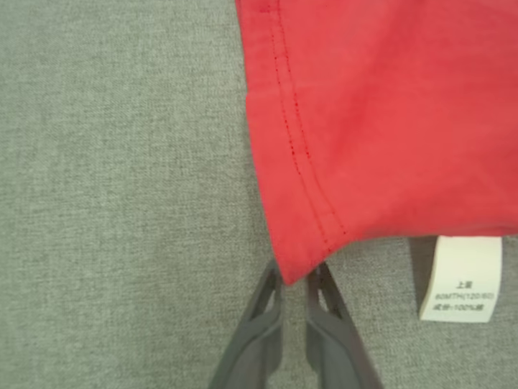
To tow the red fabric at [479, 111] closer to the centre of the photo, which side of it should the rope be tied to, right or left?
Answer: left
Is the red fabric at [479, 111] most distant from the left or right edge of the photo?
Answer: left
